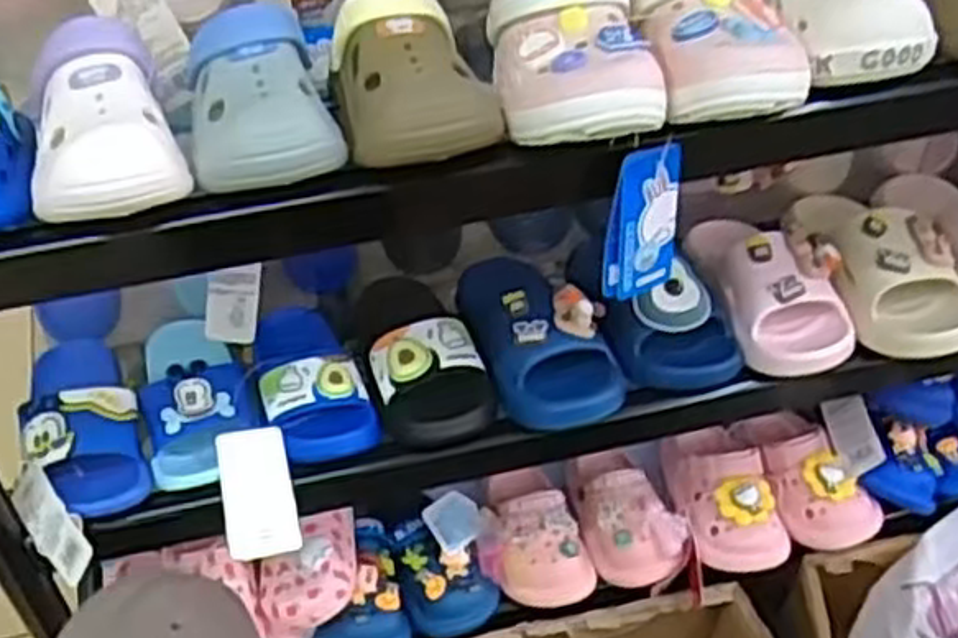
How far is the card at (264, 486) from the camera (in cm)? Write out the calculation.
Endpoints: (245, 429), (266, 558)
True span ~ 9.3 cm
Apparent span = sqrt((266 - 245)**2 + (558 - 429)**2) = 131 px
Focal length ~ 1090 px
Distance = focal length * true span / apparent span = 1090 * 9.3 / 131 = 77.4 cm
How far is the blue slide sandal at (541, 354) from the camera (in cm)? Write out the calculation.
Endpoints: (501, 256), (579, 427)
True span ~ 14.7 cm
Apparent span = sqrt((579 - 501)**2 + (427 - 256)**2) = 188 px
Distance = focal length * true span / apparent span = 1090 * 14.7 / 188 = 85.2 cm
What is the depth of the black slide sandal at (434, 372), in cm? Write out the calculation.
Endpoints: (391, 276), (453, 443)
True span ~ 14.2 cm
Apparent span = sqrt((453 - 391)**2 + (443 - 276)**2) = 178 px
Distance = focal length * true span / apparent span = 1090 * 14.2 / 178 = 87.0 cm
